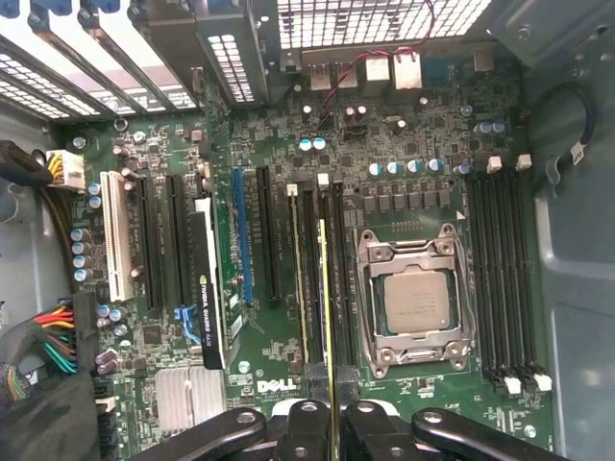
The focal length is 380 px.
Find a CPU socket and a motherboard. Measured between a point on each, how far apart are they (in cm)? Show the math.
CPU socket: at (417, 319), depth ≈ 25.7 cm
Motherboard: at (419, 218), depth ≈ 26.4 cm
Gap across the image ≈ 6.9 cm
Depth gap = 26.4 - 25.7 = 0.7 cm
Straight-line distance = sqrt(gap across the image^2 + depth gap^2) = sqrt(6.9^2 + 0.7^2) = 6.9 cm
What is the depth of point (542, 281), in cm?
26.3
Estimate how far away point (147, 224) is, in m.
0.254
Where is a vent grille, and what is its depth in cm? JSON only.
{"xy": [310, 23], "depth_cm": 20.0}
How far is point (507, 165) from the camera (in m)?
0.251
